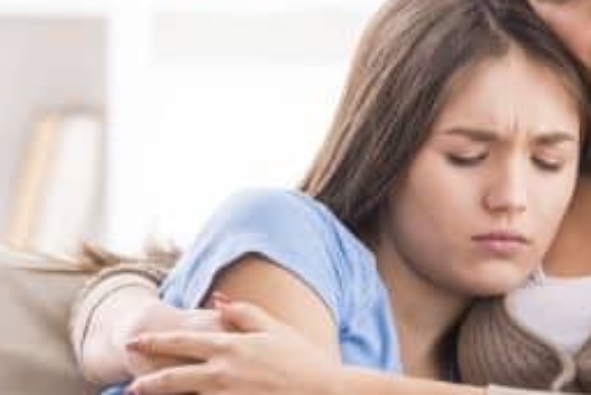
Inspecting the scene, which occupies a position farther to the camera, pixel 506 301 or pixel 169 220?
pixel 169 220

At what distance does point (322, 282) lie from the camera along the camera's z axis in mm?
3166

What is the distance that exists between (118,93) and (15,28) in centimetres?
54

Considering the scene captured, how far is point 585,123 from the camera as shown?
3.53 m

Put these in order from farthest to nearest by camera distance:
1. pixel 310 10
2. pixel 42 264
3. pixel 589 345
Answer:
pixel 310 10 > pixel 42 264 > pixel 589 345

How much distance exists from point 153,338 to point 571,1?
650 millimetres

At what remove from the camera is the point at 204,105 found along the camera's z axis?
6.86 meters

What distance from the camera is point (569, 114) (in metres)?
3.41

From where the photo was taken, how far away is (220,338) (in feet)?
9.71

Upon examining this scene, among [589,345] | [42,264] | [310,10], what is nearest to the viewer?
[589,345]

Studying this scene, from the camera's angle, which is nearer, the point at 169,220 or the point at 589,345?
the point at 589,345

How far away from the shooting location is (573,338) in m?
3.43

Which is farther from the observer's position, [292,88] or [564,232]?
[292,88]

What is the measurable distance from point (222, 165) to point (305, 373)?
3.96 m

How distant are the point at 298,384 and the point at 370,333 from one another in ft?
1.28

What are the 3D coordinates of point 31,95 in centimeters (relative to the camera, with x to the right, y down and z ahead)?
(-47, -18, 675)

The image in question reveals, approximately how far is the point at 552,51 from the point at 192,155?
3440 millimetres

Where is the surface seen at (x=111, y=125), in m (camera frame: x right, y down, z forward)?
(-0.30, -0.12, 6.25)

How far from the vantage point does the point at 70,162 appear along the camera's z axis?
251 inches

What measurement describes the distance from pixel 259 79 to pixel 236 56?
0.20ft

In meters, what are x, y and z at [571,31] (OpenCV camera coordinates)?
(0.26, -0.15, 3.50)

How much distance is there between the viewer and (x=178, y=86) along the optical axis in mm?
6857

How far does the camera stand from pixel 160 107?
22.4ft
